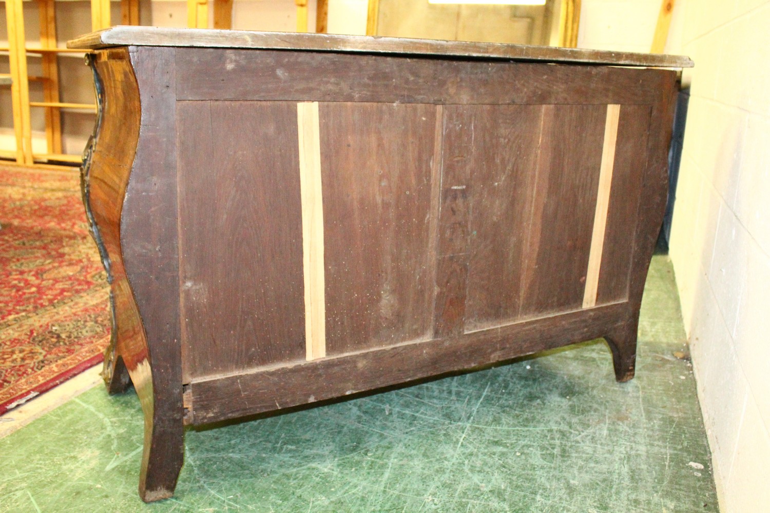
### Is the breadth of the pale wooden batten strip at (312, 229) smaller than 0.07 meters? Answer yes or no.
Yes

### What is the depth value of the dark wood back panel at (400, 79)? Report lengths in m.
Maybe 1.99 meters.

### I'd like to know the distance between the pale wooden batten strip at (312, 229) and the wooden commode at (360, 212). Report lengths in m.
About 0.11 meters, straight-line.

